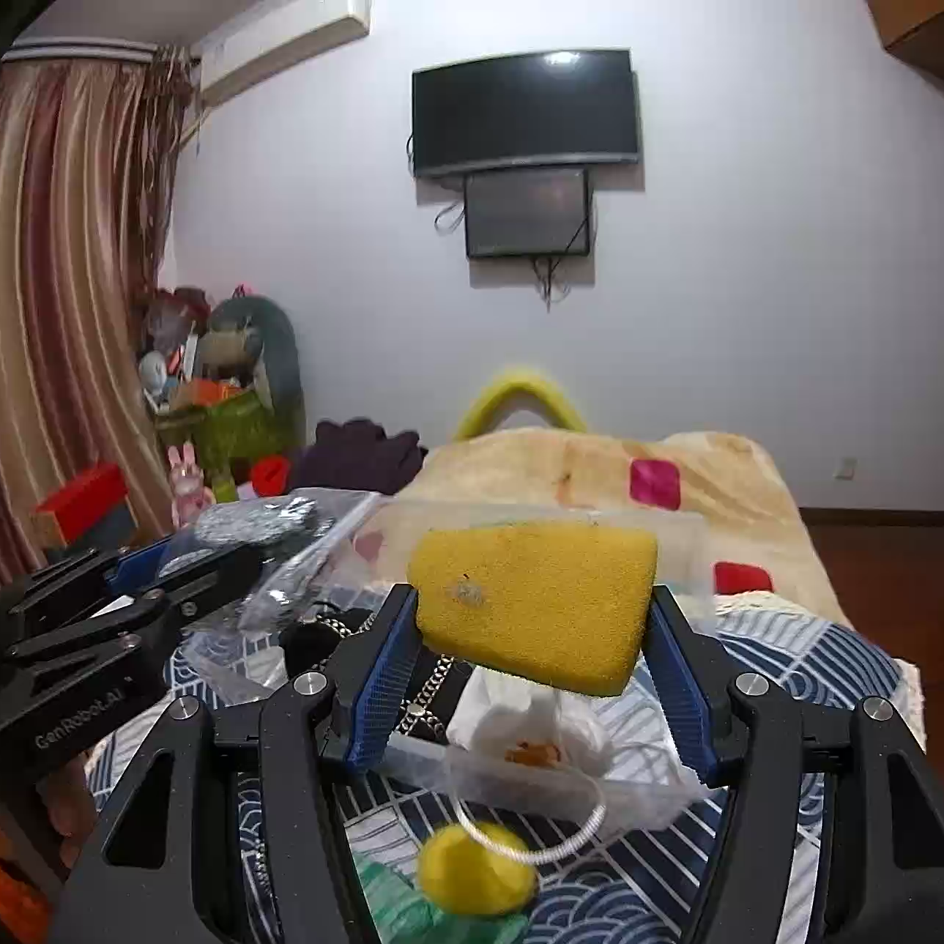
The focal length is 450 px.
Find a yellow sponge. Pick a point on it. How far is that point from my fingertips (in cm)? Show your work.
Where the fingertips would meet: at (530, 611), depth ≈ 12.9 cm
Yellow sponge: at (532, 594), depth ≈ 10.4 cm
Ahead = object depth − fingertip depth = 10.4 − 12.9 = -2.5 cm
Right of the fingertips ≈ 0.0 cm
Down from the fingertips ≈ -1.1 cm
Distance = √(ahead² + right² + down²) = √((-2.5)² + 0.0² + (-1.1)²) = 2.7 cm
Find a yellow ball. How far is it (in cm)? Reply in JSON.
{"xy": [474, 867], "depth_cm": 12.8}
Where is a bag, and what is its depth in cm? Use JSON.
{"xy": [230, 523], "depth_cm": 15.0}
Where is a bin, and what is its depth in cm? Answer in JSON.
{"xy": [634, 794], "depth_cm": 12.5}
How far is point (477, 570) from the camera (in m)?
0.111
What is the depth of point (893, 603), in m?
1.133
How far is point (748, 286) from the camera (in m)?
1.245
